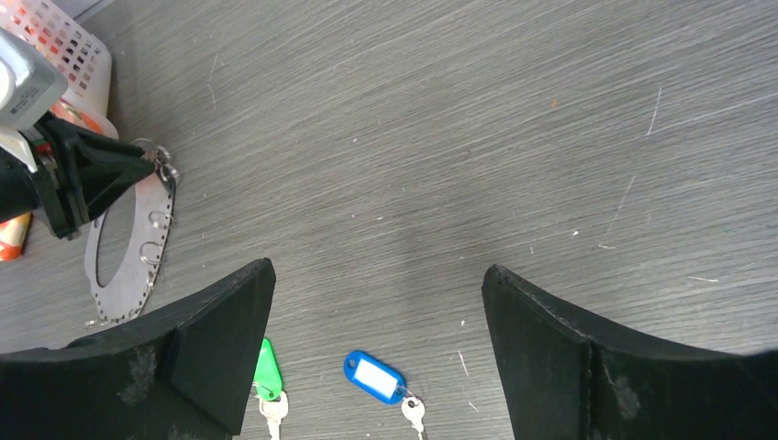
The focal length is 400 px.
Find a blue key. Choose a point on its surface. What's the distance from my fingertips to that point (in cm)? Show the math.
Where the fingertips would meet: pixel (376, 273), depth ≈ 14.9 cm
Blue key: pixel (368, 373), depth ≈ 27.1 cm
Forward = object depth − fingertip depth = 27.1 − 14.9 = 12.2 cm
Right of the fingertips ≈ -0.8 cm
Down from the fingertips ≈ 8.4 cm
Total distance = √(forward² + right² + down²) = √(12.2² + (-0.8)² + 8.4²) = 14.8 cm
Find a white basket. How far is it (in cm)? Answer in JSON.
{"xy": [33, 18], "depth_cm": 35.9}
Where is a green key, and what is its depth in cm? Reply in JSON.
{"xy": [268, 384], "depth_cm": 30.2}
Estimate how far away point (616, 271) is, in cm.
22.3
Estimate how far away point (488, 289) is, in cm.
14.2
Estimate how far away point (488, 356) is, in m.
0.246
